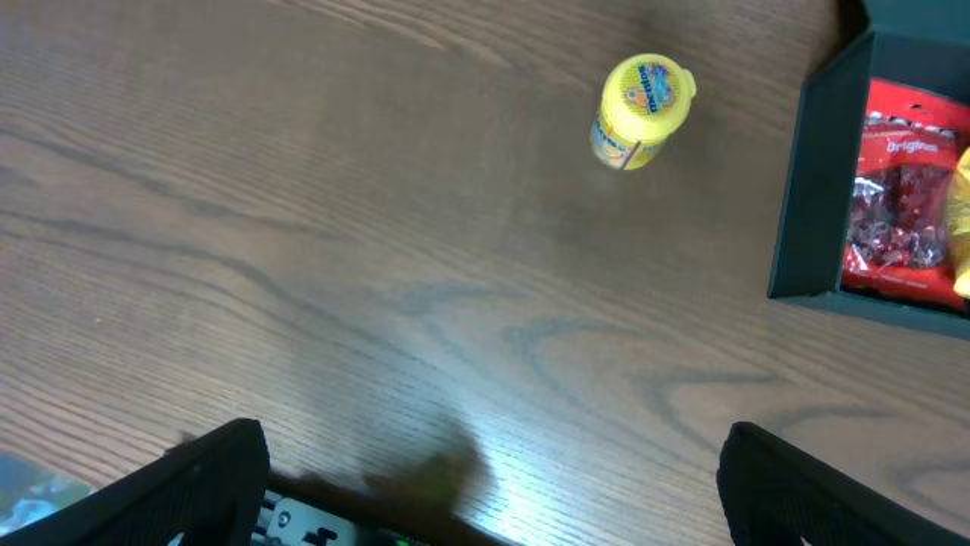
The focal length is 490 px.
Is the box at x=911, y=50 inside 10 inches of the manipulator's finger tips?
No.
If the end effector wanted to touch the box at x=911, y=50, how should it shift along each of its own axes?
11.1 inches to the right; 2.4 inches up; 11.3 inches forward.
